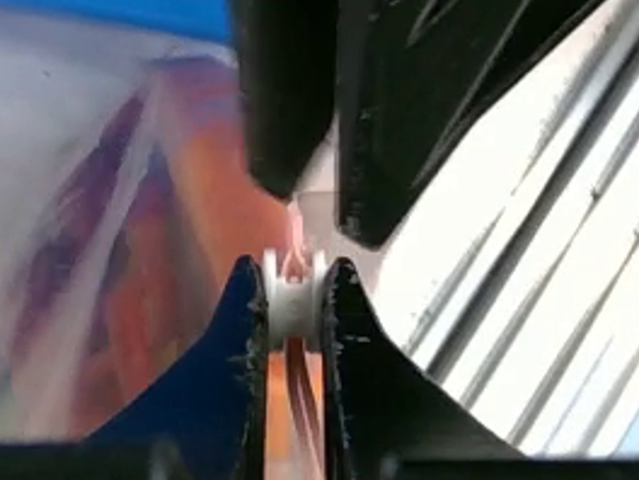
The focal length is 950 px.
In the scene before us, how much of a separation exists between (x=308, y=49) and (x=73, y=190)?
0.304 m

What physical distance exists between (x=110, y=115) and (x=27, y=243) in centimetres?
7.2

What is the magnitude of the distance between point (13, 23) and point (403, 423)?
413mm

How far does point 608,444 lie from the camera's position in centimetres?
47.4

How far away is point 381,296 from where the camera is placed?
18.33 inches

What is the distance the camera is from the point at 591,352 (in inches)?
18.76

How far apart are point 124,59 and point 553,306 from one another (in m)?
0.244

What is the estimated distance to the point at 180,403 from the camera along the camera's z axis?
9.5 centimetres

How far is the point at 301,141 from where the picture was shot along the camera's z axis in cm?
16.7

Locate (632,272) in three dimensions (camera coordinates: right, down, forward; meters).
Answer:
(0.159, 0.016, 0.482)

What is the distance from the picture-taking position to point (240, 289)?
132 millimetres

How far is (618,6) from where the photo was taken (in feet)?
1.621

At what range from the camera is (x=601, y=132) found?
0.486 meters

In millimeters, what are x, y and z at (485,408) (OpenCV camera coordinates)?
(80, 81, 467)

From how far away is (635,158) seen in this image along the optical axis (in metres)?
0.488

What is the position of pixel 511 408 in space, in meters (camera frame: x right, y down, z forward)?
(0.094, 0.081, 0.469)
